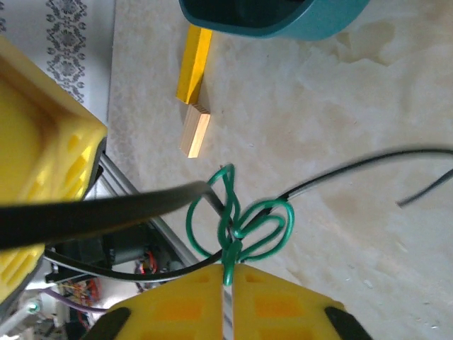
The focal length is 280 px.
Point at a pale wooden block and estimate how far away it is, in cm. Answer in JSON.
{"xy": [197, 118], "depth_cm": 32.2}
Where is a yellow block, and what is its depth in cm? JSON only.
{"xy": [199, 37], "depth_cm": 30.6}
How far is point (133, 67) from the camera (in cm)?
48.3
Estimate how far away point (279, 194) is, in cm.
25.5
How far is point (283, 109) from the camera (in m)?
0.244
